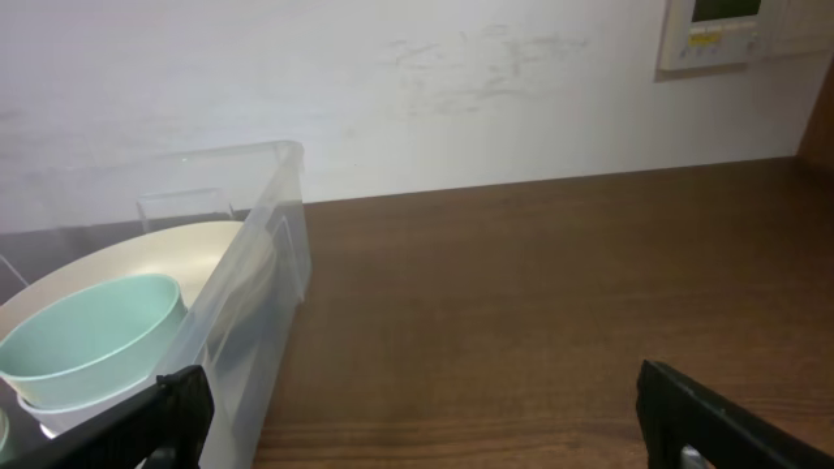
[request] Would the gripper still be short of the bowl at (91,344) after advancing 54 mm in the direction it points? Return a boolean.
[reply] true
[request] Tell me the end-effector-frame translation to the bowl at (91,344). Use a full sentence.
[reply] The fingertips will meet the bowl at (91,344) after a gripper-frame move of 17.5 cm left, 7.8 cm down and 10.8 cm forward.
